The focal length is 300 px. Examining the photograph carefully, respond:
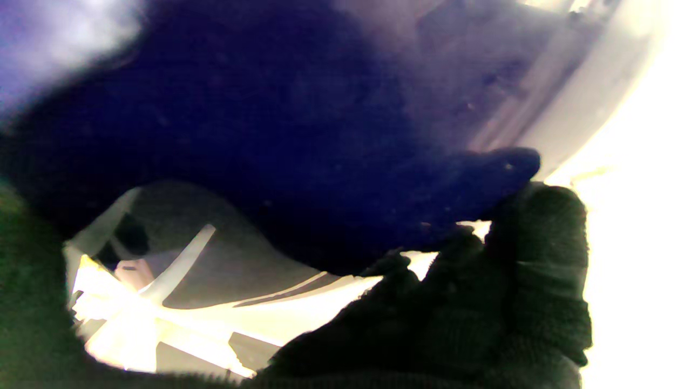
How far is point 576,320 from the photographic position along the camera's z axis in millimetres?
82

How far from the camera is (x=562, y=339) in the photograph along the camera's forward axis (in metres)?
0.080

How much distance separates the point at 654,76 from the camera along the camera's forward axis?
87 millimetres

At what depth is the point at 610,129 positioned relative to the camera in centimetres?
9.8

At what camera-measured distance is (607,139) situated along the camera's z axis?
101 mm

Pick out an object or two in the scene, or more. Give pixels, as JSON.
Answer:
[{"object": "glove", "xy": [513, 281]}]

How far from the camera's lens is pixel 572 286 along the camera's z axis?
0.280 feet

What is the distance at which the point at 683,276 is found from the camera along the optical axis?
0.441ft
